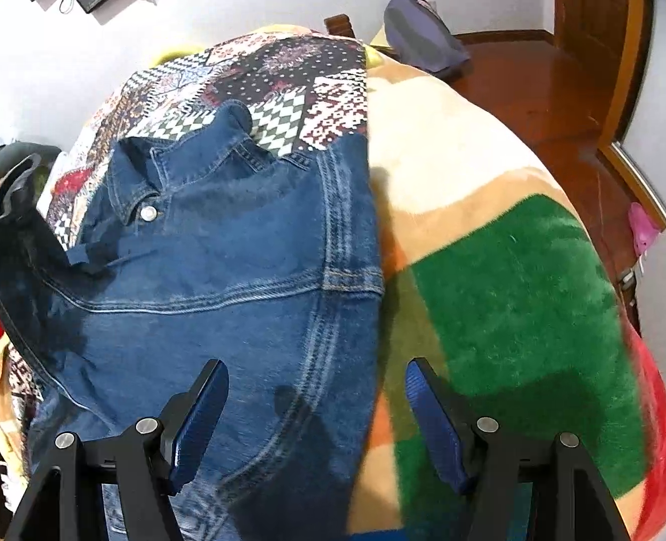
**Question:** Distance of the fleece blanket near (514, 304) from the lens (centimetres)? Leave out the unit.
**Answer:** 14

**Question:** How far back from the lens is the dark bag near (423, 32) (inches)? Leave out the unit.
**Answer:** 40

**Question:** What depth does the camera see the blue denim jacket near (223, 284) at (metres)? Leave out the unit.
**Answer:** 0.20

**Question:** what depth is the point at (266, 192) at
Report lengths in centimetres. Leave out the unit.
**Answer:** 23

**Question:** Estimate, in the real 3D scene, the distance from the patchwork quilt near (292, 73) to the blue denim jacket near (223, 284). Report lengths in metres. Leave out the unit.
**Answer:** 0.32

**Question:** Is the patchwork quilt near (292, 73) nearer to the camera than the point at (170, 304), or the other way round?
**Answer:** point at (170, 304)

